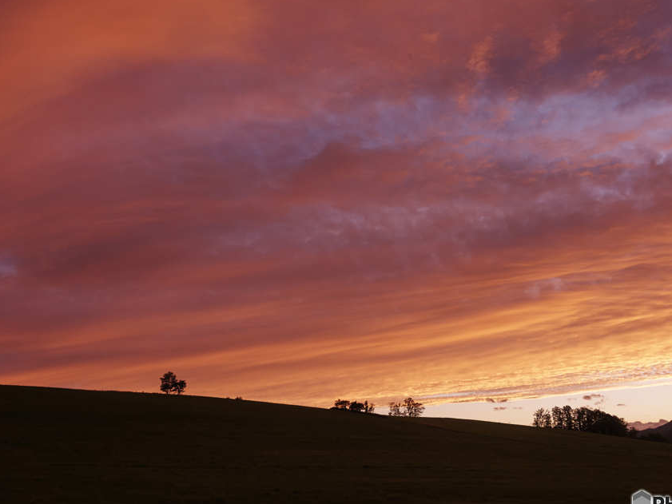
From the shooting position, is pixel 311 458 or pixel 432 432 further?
pixel 432 432

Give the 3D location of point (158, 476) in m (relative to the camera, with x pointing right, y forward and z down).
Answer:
(-8.93, 28.31, 11.38)

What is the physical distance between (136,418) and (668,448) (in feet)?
198

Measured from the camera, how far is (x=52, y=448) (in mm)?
35337

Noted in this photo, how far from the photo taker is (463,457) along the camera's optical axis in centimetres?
4259

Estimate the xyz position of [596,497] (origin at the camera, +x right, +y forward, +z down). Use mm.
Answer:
(12898, 26648, 12171)

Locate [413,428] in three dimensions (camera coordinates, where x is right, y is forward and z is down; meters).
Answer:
(8.77, 61.71, 19.96)

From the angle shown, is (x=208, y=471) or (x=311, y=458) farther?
(x=311, y=458)

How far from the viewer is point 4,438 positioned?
37514 mm

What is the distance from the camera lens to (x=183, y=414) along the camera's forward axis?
56061mm

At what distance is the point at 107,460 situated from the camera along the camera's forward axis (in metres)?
32.3

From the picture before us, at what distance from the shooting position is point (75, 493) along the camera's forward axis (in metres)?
23.2

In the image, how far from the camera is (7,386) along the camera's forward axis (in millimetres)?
64696

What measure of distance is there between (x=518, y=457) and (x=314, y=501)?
1084 inches

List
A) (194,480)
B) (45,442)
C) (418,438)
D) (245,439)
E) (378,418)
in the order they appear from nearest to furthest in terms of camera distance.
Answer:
(194,480)
(45,442)
(245,439)
(418,438)
(378,418)

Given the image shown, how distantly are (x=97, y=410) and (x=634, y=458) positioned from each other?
50.7 metres

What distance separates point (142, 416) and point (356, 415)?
2785 centimetres

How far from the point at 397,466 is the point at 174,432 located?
1948 centimetres

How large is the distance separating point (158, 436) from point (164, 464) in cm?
1141

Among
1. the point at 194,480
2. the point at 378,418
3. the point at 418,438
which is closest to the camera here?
the point at 194,480

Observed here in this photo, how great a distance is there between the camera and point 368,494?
2568 cm

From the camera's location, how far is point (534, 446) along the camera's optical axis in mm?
54000

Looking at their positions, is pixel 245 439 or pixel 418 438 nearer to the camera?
pixel 245 439
